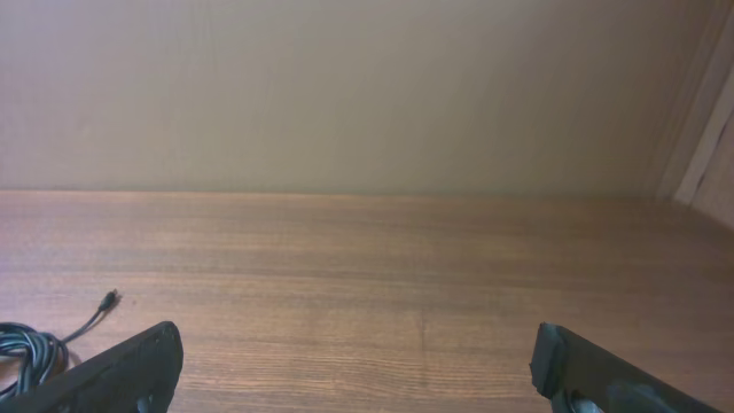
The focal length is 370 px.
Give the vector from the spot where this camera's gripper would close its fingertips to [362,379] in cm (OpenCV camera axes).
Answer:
(0.0, 10.6, 20.7)

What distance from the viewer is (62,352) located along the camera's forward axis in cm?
31.2

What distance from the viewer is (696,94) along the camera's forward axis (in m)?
0.548

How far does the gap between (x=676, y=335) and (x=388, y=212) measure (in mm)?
357

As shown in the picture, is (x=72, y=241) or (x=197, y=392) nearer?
(x=197, y=392)

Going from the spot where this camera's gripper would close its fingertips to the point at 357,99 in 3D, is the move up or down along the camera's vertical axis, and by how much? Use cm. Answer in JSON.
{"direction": "up", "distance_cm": 19.7}

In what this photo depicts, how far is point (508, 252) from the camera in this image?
47.2cm

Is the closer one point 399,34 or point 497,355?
point 497,355

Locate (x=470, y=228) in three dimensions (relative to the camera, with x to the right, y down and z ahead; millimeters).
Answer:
(152, 33, 526)

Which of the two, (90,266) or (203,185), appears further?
(203,185)

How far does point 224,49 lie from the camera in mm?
537

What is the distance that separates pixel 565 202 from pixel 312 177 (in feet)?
1.381

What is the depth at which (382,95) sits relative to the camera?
1.848ft

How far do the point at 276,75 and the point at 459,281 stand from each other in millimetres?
390

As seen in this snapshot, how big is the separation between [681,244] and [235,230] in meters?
0.605

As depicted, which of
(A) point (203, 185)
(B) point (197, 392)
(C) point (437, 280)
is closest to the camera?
(B) point (197, 392)

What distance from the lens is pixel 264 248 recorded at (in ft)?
1.561

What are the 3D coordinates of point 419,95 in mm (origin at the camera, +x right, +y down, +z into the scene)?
(85, -166, 562)

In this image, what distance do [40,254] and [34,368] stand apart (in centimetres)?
23.6

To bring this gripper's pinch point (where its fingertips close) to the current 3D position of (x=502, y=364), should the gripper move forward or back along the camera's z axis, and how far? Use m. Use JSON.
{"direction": "forward", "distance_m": 0.221}

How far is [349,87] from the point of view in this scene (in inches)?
22.00

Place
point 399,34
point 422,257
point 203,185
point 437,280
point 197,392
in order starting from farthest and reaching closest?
point 203,185 → point 399,34 → point 422,257 → point 437,280 → point 197,392

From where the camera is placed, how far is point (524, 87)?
1.812 feet

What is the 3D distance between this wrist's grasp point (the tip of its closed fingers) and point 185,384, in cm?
26.8

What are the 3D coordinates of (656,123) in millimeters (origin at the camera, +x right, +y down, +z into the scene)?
(455, -128, 571)

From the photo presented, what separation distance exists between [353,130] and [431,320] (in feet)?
1.096

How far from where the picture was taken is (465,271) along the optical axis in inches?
17.13
